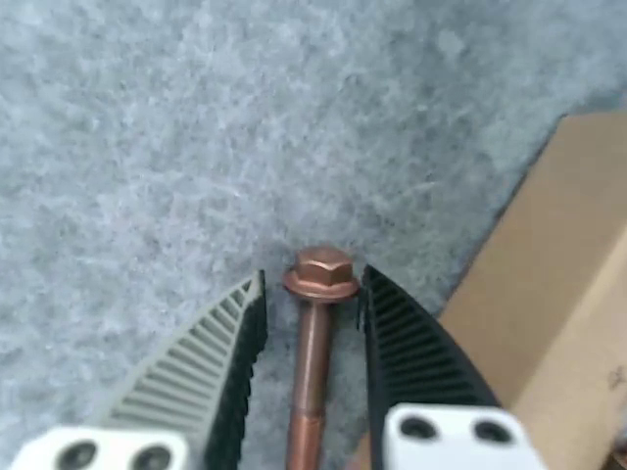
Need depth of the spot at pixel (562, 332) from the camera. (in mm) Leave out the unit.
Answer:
98
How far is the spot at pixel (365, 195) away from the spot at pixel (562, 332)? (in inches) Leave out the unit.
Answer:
2.2
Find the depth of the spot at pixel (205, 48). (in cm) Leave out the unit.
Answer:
10.1
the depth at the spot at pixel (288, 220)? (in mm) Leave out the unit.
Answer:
116
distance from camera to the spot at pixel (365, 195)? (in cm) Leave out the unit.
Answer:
12.0
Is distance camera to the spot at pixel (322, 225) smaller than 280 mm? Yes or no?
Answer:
Yes
